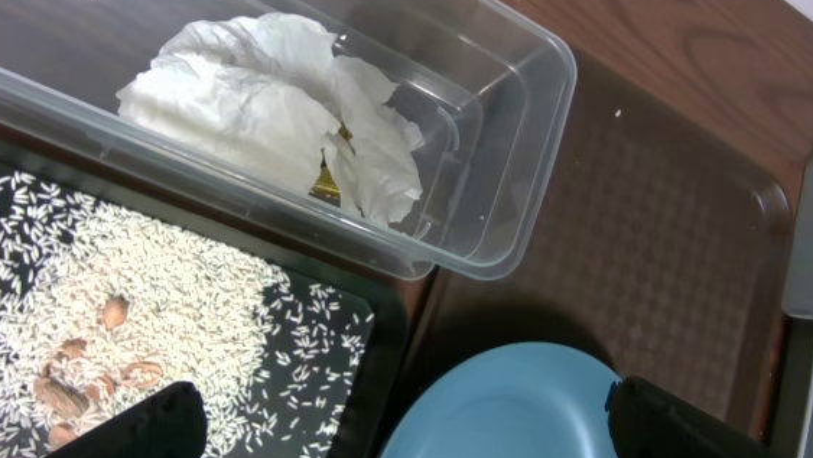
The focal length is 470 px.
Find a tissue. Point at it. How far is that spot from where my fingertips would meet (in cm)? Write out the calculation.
Where the fingertips would meet: pixel (399, 405), depth ~ 9.5 cm
Tissue: pixel (247, 91), depth ~ 22.1 cm
Ahead = object depth - fingertip depth = 22.1 - 9.5 = 12.6 cm
Right of the fingertips ~ -7.3 cm
Down from the fingertips ~ -10.3 cm
Distance = sqrt(ahead**2 + right**2 + down**2) = sqrt(12.6**2 + (-7.3)**2 + (-10.3)**2) = 17.8 cm
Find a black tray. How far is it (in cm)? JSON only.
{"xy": [26, 158], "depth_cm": 24.6}
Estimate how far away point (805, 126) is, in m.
0.454
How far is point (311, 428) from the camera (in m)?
0.283
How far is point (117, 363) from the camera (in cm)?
25.2
